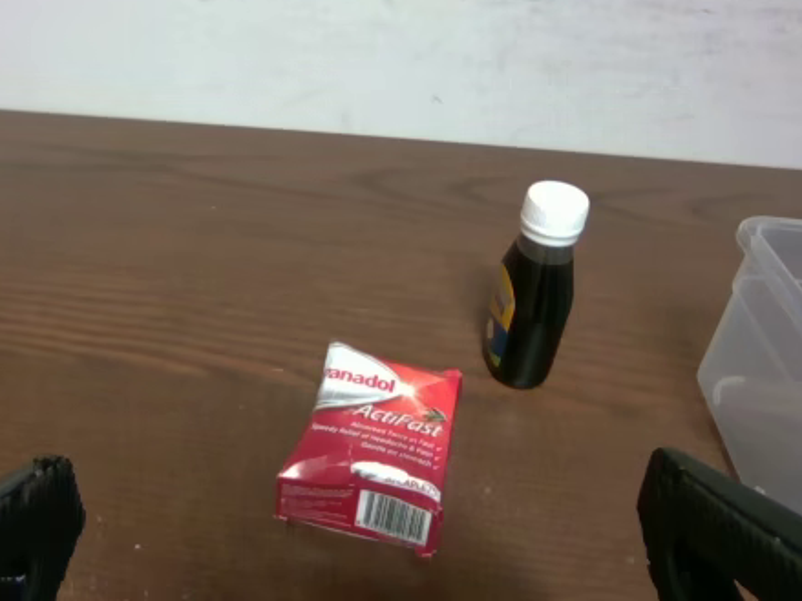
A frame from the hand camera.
Is the bottle to the left of the tool center point of the end effector? Return JSON.
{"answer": false}

Express, in the camera's frame, the shift needed to bring the bottle at <530, 305> to the location of the red Panadol packet at <360, 481>: left/right, up/down, forward/back. I need it in mm. Count right and down and forward as positive. Return JSON.
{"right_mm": -85, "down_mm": 69, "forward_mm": -52}

